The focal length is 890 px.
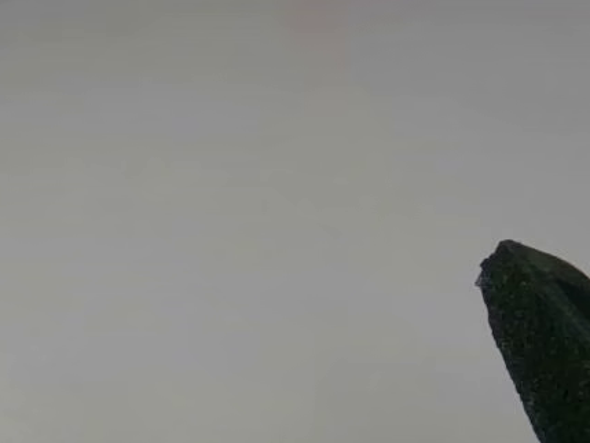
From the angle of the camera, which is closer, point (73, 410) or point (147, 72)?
point (73, 410)

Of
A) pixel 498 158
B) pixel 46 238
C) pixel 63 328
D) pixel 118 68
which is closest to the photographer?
pixel 63 328

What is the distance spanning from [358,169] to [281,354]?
0.116m

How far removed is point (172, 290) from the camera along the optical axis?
31.7 centimetres

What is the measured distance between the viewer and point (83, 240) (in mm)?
334

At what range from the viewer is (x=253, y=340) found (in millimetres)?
301

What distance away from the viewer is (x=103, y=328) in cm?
29.7

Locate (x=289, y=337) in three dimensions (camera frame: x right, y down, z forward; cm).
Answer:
(-0.3, 3.9, 30.4)

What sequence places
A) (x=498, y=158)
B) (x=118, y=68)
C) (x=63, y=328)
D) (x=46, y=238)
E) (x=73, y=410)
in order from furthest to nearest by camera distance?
(x=118, y=68) > (x=498, y=158) > (x=46, y=238) > (x=63, y=328) > (x=73, y=410)

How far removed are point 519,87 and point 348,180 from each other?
12.2 cm

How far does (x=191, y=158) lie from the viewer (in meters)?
0.387

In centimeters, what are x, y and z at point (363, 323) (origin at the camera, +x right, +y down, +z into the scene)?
(2.2, 3.5, 31.4)

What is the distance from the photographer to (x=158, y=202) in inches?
14.11

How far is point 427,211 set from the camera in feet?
1.220

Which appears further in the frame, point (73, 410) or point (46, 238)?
point (46, 238)

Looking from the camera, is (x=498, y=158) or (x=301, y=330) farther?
(x=498, y=158)

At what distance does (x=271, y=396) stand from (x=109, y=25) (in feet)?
0.924

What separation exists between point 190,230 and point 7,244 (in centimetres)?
7.1

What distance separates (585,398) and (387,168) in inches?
11.32

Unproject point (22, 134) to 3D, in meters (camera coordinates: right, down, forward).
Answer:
(-0.122, -0.040, 0.390)

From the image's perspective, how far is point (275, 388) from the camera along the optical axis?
0.285 m

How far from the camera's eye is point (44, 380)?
0.275 metres

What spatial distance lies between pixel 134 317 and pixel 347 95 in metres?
0.184
